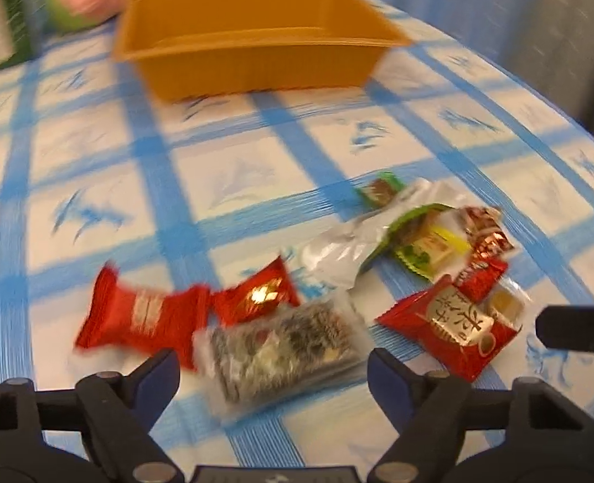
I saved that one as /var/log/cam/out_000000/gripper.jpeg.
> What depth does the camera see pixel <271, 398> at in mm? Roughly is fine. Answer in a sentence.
The depth is 183 mm.
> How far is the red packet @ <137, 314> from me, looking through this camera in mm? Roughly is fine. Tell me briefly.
Maybe 185 mm.
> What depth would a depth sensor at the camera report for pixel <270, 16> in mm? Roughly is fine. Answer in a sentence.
It's about 469 mm away.
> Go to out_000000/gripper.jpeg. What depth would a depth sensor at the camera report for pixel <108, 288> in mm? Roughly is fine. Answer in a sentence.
I'd say 188 mm.
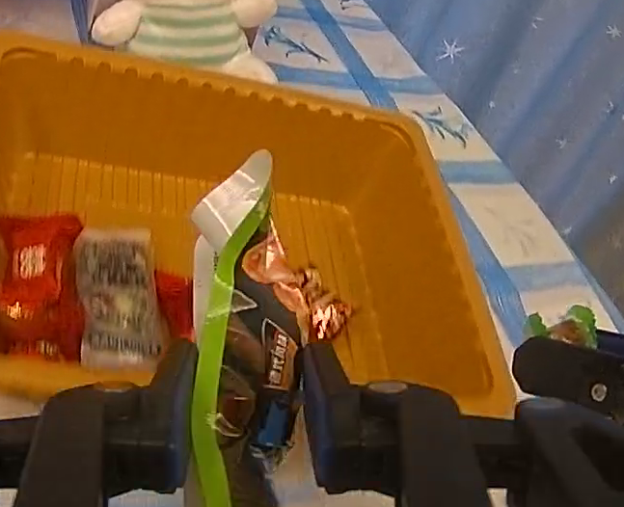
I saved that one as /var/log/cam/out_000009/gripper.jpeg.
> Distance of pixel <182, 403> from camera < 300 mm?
yes
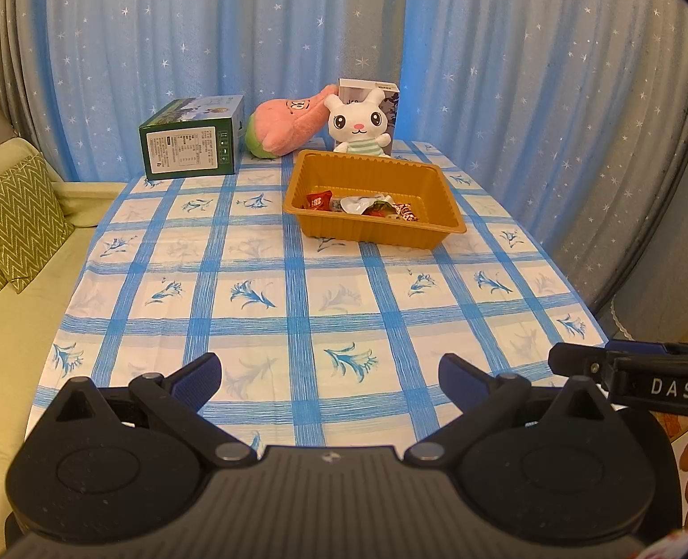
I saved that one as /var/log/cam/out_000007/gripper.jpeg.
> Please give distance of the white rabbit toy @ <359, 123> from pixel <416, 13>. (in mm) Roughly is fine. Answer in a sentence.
They're about 456 mm apart.
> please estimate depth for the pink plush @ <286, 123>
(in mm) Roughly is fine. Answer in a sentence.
I'd say 656 mm.
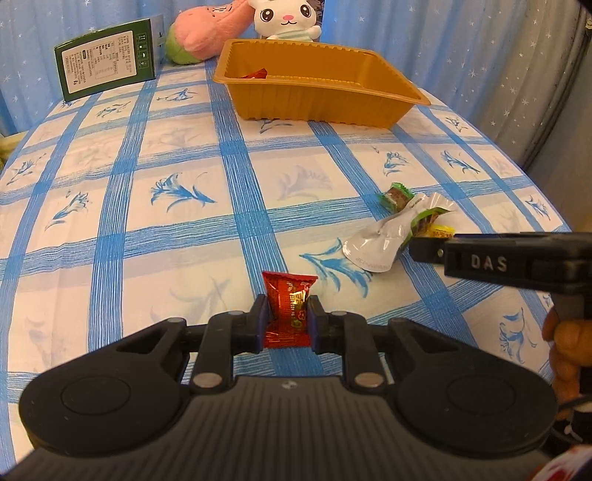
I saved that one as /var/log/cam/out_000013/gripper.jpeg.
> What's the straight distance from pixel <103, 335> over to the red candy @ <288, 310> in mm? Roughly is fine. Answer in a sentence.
My estimate is 124 mm.
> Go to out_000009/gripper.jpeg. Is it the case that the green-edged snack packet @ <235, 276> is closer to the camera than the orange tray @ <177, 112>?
yes
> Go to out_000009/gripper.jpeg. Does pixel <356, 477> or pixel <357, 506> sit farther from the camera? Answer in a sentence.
Pixel <357, 506> is further away.
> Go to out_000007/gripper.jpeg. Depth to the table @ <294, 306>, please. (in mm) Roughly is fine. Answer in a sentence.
That's 411 mm.
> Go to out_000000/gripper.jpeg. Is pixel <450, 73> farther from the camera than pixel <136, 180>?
yes
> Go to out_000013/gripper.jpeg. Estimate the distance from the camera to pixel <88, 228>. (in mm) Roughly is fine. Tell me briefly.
Approximately 194 mm.
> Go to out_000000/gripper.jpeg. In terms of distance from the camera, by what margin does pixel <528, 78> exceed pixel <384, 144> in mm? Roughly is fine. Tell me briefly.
Approximately 754 mm.
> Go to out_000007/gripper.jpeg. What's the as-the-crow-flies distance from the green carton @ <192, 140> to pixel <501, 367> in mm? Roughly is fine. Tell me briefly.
Around 662 mm.
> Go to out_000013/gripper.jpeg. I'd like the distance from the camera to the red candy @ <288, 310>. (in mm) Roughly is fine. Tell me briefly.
Looks like 147 mm.
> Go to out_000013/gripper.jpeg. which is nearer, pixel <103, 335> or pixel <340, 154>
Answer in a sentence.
Pixel <103, 335> is in front.
